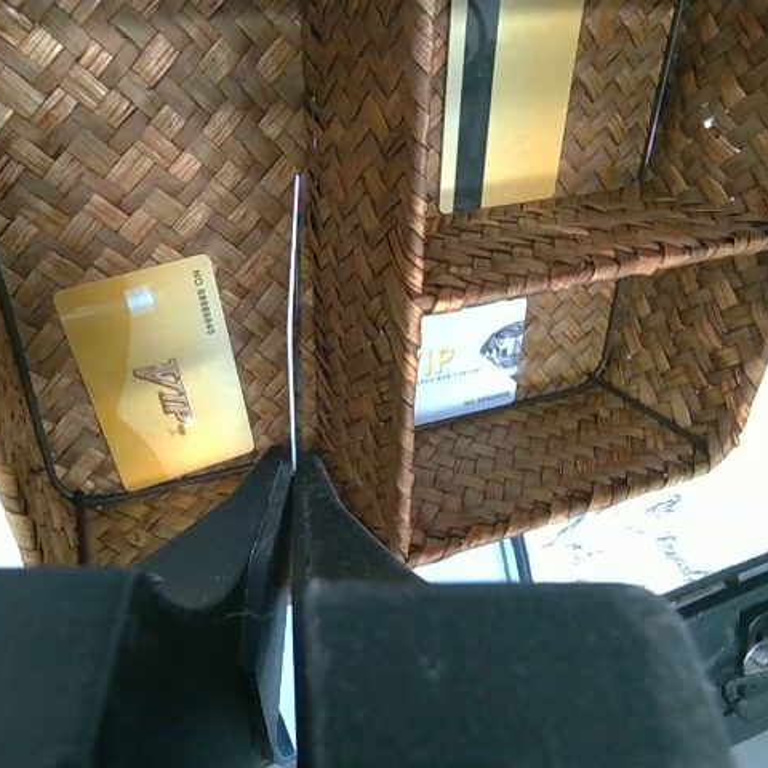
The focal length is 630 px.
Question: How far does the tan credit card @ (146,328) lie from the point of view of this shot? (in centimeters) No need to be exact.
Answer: 22 cm, roughly.

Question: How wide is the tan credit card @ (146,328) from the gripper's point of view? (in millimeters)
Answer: About 54 mm, judging by the image.

